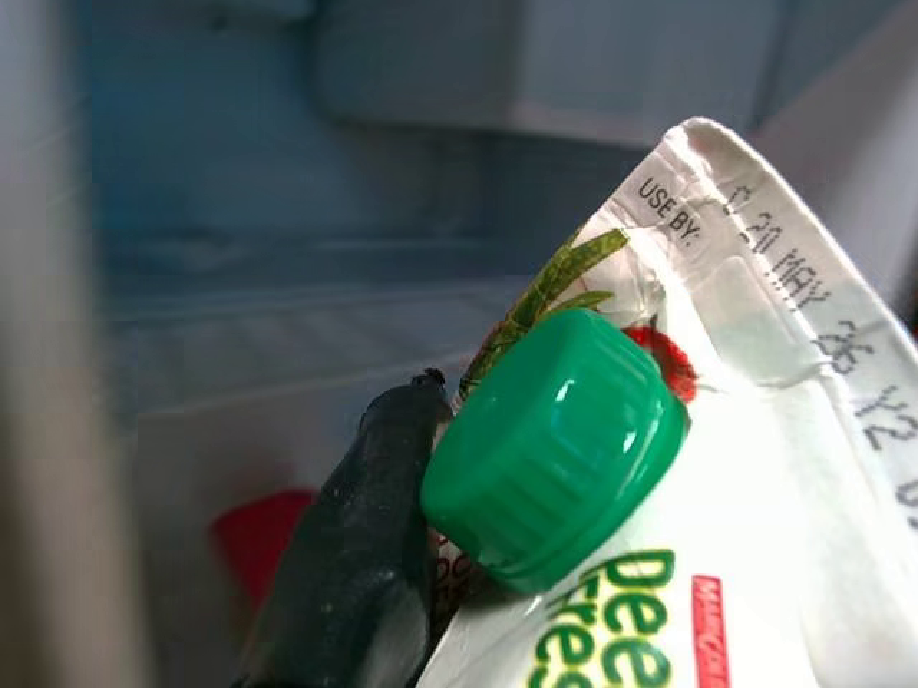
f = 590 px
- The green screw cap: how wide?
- Roughly 2.9 cm.
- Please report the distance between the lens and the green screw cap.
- Roughly 5.8 cm.
